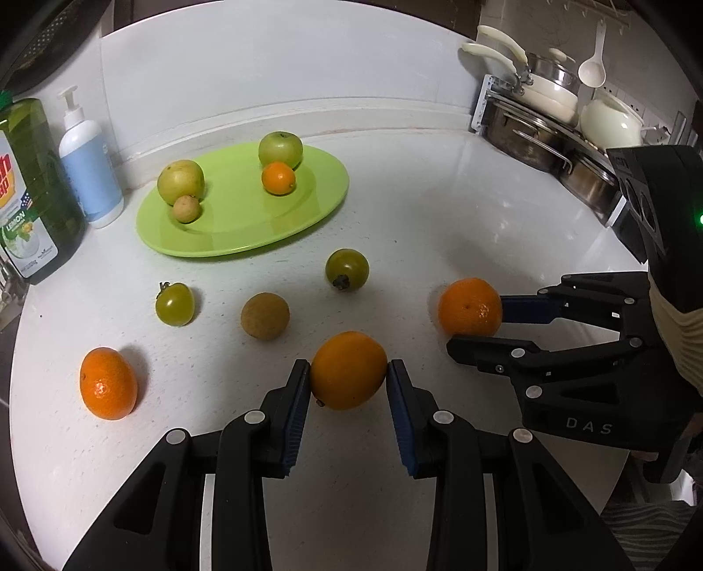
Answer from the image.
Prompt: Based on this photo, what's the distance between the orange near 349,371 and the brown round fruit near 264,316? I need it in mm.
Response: 62 mm.

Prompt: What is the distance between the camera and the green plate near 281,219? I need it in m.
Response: 0.211 m.

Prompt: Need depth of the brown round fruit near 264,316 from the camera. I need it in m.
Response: 0.142 m.

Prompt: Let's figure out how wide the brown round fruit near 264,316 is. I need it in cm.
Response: 2.7 cm.

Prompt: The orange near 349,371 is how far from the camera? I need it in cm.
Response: 10.5 cm.

